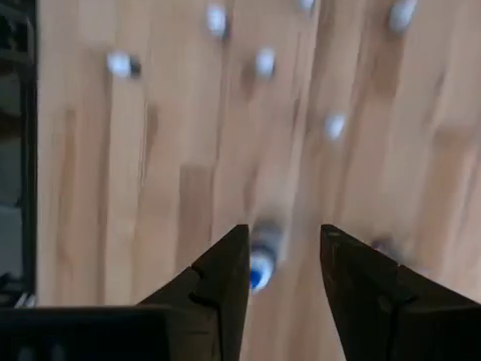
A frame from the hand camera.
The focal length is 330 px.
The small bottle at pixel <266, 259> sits 0.180 m from the gripper's fingertips.
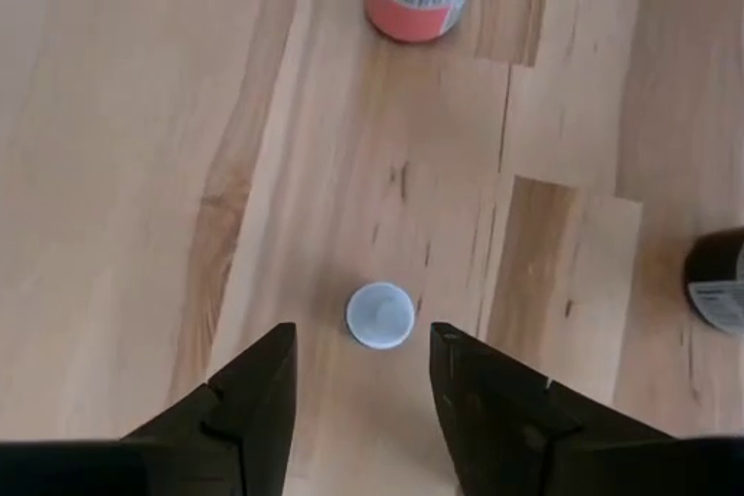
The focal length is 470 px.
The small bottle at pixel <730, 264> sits 0.114 m from the gripper's fingertips.
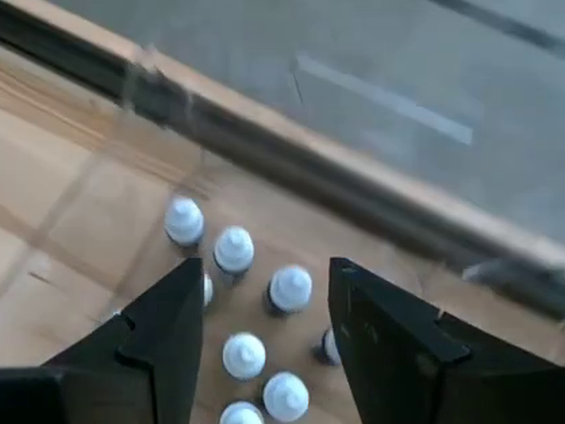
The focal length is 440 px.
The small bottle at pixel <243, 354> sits 0.083 m from the gripper's fingertips.
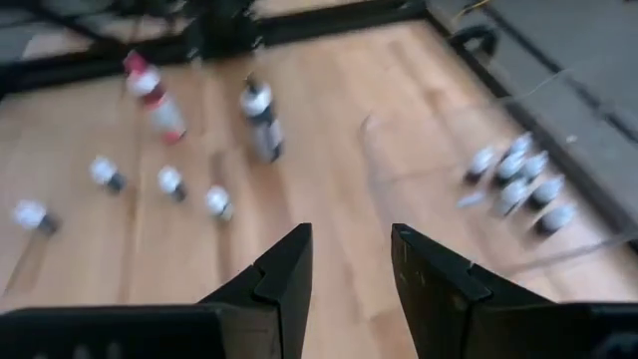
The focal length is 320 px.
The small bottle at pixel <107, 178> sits 0.372 m from the gripper's fingertips.
